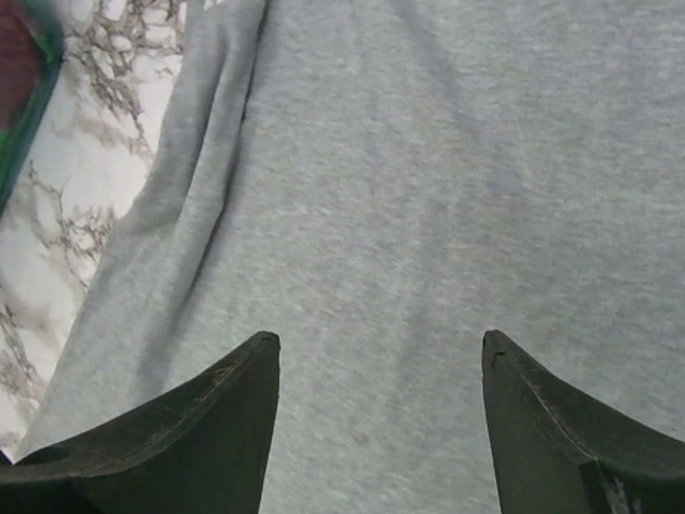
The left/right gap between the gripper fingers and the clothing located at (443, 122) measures 28 millimetres right.
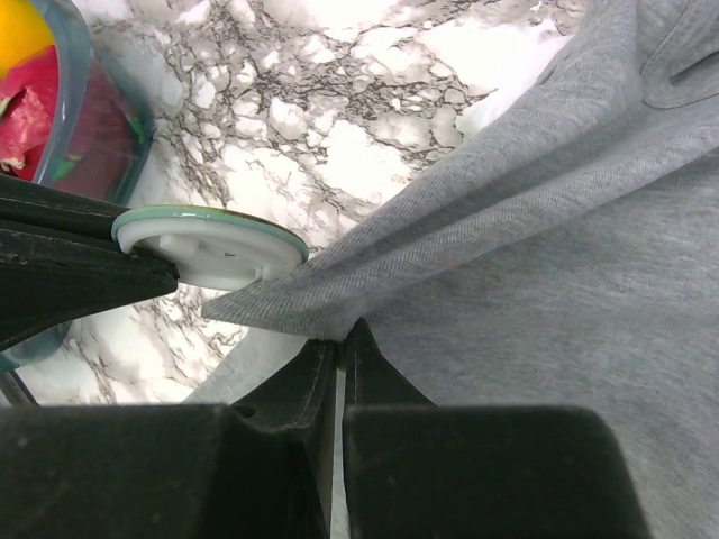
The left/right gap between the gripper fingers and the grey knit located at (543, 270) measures 87 millimetres right.
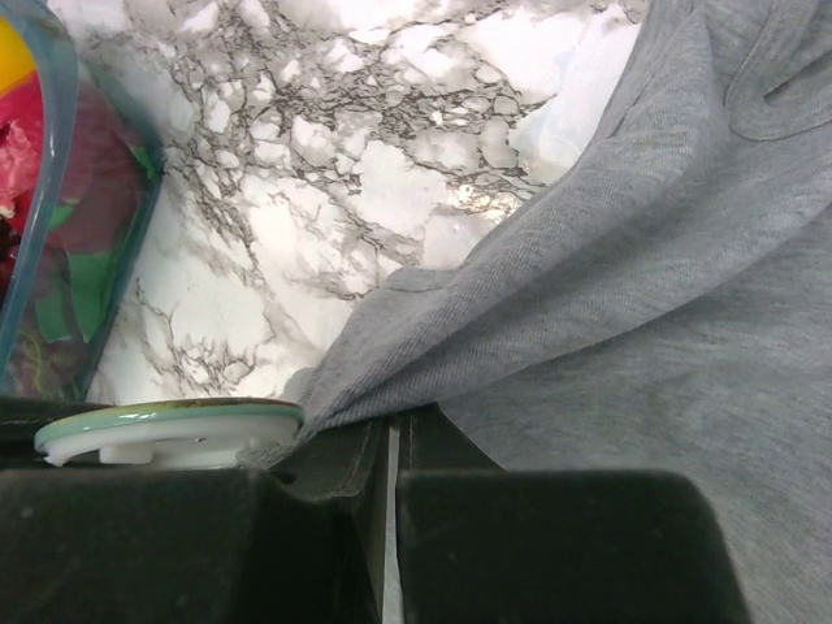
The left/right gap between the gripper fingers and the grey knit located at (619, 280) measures 66 millimetres right.
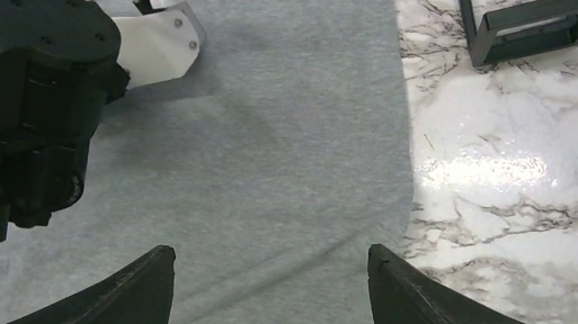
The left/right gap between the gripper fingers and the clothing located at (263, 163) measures 12 millimetres left.
